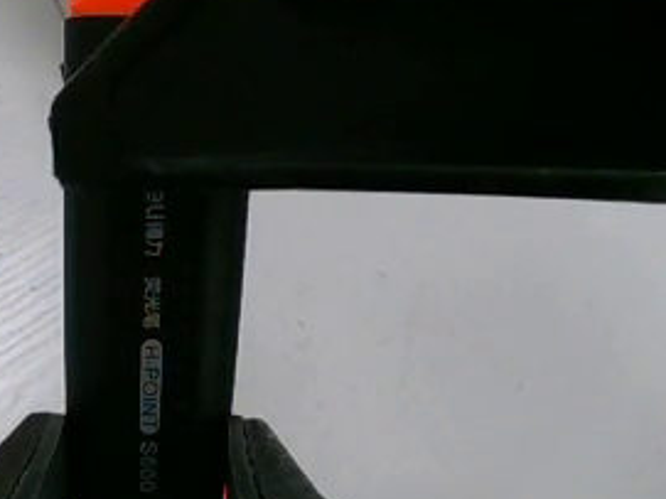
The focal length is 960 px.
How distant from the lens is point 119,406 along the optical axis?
135 mm

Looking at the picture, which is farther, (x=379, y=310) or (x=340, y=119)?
(x=379, y=310)

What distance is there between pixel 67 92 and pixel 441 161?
0.152 feet

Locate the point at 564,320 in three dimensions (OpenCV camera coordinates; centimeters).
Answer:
(10.4, 3.3, 45.8)

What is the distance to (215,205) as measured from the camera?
0.136m

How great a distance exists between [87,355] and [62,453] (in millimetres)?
16

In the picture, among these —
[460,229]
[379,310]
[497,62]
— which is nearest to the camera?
[497,62]

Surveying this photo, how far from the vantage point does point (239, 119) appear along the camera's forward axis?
0.118 meters

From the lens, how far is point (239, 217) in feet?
0.460

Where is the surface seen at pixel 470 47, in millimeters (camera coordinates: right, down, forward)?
(15, -23, 115)

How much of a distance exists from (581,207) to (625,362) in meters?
0.085

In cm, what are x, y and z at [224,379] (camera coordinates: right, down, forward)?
(-1.6, 1.9, 14.1)

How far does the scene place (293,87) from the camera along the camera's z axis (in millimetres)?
117

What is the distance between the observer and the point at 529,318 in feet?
1.471

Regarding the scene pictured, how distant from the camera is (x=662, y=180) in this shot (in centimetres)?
11.5

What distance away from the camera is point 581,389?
1.450 ft

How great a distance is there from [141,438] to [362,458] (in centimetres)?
24.0

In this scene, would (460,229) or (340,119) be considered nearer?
(340,119)

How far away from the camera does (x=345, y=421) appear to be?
372 mm

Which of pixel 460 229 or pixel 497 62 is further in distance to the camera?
pixel 460 229

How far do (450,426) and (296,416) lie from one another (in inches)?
2.77

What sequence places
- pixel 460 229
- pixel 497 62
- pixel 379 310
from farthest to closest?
pixel 460 229 > pixel 379 310 > pixel 497 62

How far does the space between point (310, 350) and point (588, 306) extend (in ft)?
0.514
